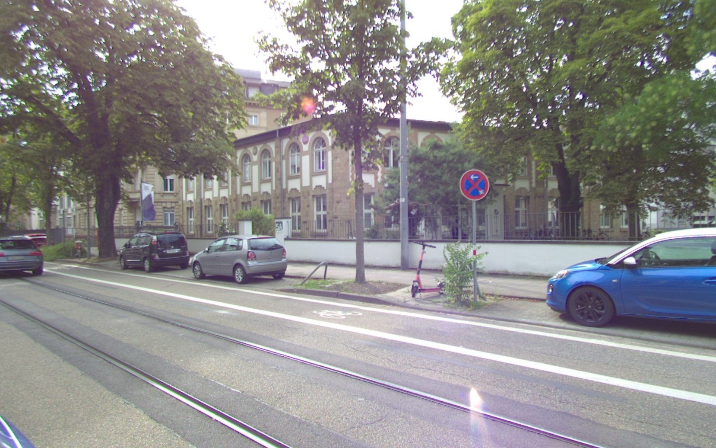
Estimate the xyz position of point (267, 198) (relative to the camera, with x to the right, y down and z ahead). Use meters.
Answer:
(-6.32, -1.76, 30.05)

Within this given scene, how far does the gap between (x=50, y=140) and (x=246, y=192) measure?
12306 millimetres

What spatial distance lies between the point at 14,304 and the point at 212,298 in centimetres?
423

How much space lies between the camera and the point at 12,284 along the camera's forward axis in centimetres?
1337

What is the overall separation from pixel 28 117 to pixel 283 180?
14.1 m

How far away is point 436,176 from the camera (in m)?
20.2

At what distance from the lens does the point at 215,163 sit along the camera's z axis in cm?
1912

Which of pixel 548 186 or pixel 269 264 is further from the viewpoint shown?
pixel 548 186

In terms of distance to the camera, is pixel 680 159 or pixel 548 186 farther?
pixel 548 186

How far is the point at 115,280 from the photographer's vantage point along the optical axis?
14.9 meters

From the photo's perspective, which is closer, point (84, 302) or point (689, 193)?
point (84, 302)

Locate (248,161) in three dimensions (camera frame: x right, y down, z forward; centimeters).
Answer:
(-809, -453, 3192)

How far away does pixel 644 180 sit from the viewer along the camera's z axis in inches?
659

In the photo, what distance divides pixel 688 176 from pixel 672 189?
2.34 feet

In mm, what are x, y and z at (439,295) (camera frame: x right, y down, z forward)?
(1833, 1565, 9692)

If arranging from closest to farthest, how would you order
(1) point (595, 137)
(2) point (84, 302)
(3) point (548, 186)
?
(2) point (84, 302)
(1) point (595, 137)
(3) point (548, 186)

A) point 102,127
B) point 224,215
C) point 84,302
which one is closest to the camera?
point 84,302

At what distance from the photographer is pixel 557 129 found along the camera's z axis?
19.2 meters

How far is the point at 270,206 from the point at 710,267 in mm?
27656

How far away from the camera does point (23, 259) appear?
14573mm

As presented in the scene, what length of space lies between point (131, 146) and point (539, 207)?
25634 millimetres

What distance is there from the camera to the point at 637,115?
15102 mm

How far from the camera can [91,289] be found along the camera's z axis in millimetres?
11869
